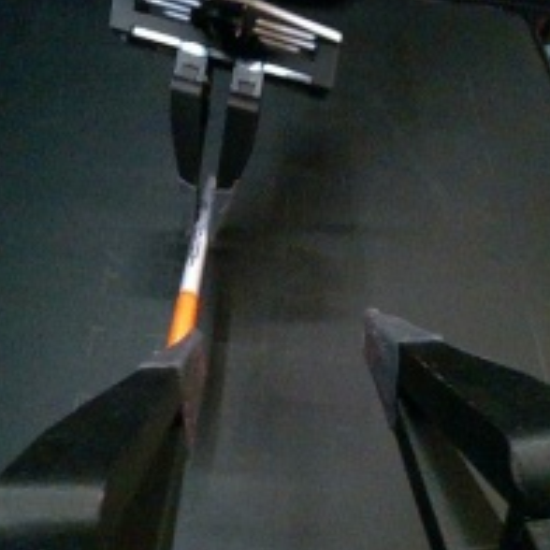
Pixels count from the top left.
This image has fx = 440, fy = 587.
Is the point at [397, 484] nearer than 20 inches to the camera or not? yes
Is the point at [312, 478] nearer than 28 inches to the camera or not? yes
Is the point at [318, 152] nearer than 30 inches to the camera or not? yes
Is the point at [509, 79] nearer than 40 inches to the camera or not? yes
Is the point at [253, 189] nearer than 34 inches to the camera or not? yes
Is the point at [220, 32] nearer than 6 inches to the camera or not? no
